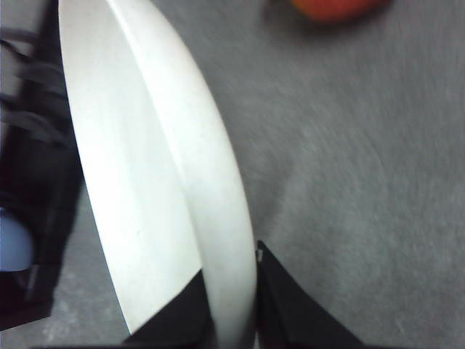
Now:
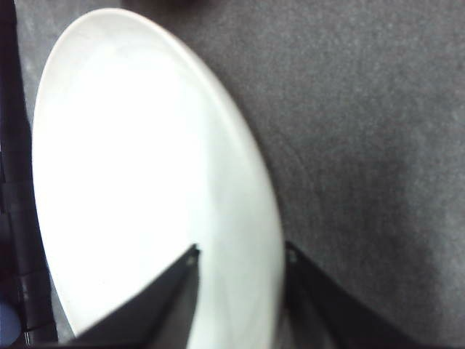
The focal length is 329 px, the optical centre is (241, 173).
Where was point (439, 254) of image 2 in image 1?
out of view
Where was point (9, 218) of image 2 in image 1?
[63, 152]
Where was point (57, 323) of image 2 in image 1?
[64, 264]
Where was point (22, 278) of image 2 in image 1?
[53, 210]
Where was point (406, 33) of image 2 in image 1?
out of view
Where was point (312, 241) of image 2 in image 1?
[373, 223]
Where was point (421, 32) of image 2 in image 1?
out of view
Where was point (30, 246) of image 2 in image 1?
[70, 184]
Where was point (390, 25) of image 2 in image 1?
out of view
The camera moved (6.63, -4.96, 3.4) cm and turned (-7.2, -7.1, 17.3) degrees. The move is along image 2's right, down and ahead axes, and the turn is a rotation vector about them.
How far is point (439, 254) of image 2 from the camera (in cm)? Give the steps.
In image 1: out of view, so can't triangulate
Depth ≈ 11.3 cm
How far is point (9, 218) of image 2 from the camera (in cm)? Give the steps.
In image 1: (63, 152)
Lens distortion: small
With the camera's turn undone = (63, 152) rotated by (7.2, 7.1, -17.3) degrees = (107, 159)
Shift in x = 107 - 9 = 98 px
Pixels from centre = 107 - 241 = -134 px
Depth = (focal length · move right - pixels from centre · move ahead) / shift = (329 · 6.63 - (-134) · 3.4) / 98 = (2181.27 - (-455.6)) / 98 = 2636.87 / 98 = 26.9 cm
